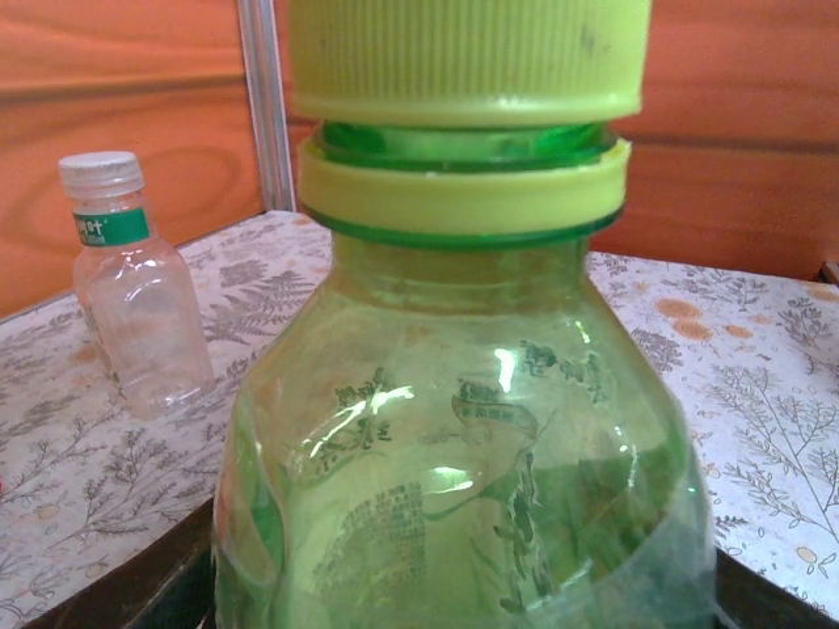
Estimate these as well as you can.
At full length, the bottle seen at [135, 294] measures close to 0.164 m.
